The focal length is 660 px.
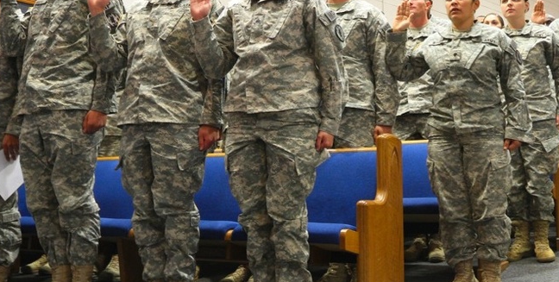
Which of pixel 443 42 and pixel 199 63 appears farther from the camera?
pixel 443 42

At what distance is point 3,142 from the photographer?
296 centimetres

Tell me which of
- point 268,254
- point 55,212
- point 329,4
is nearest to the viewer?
point 268,254

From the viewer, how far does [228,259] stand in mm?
2793

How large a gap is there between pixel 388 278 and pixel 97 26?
1.48 meters

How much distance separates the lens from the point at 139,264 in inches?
120

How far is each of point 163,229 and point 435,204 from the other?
4.25 ft

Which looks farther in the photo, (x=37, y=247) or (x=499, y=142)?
(x=37, y=247)

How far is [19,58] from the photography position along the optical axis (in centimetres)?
293

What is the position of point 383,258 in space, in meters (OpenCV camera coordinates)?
(0.40, 0.45, 2.50)

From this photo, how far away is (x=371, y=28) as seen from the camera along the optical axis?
316cm

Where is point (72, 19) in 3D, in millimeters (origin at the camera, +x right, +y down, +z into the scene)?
(-831, -489, 2707)

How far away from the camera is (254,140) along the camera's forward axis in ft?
7.56

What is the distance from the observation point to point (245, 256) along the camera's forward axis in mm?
2798

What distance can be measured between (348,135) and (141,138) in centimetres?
108

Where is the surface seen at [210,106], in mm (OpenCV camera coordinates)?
(-253, -128, 2469)

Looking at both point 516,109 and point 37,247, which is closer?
point 516,109

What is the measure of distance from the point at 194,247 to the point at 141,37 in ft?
2.69

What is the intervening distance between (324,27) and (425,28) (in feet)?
5.92

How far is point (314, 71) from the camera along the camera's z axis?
236cm

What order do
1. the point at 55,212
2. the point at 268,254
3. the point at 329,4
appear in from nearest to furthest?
the point at 268,254, the point at 55,212, the point at 329,4

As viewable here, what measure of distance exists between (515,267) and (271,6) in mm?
1921

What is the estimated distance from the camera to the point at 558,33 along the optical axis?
4.30 metres
